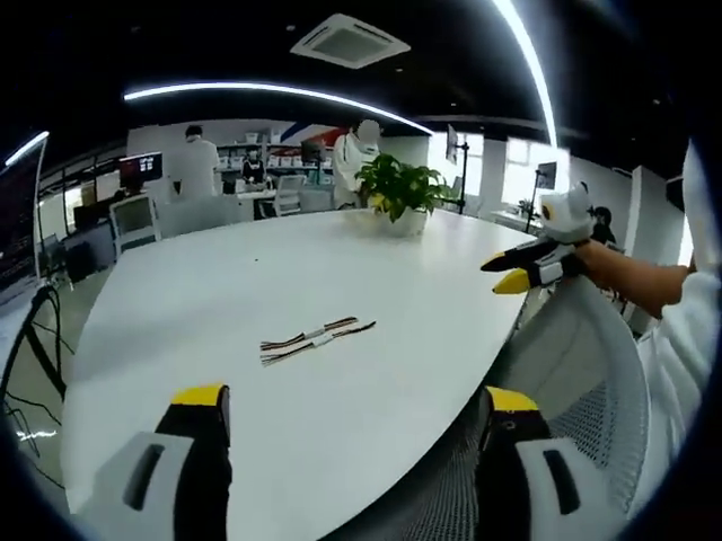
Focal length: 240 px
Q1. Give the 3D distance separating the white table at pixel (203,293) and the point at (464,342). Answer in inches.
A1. 20.1

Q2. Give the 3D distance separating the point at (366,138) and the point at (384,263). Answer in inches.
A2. 56.2

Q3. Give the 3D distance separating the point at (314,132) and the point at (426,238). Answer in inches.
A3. 215.7

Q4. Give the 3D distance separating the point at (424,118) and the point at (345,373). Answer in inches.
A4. 227.1

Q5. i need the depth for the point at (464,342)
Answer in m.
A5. 0.338

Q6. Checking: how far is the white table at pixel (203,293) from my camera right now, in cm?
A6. 43.3

